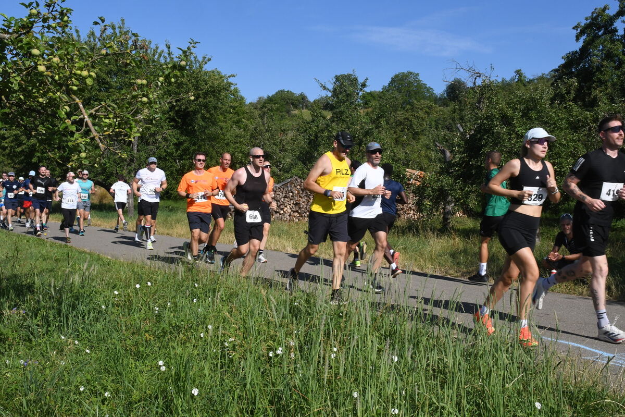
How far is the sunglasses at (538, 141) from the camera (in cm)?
499.0
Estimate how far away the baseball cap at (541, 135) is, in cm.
501.0
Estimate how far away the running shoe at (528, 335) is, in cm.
518.0
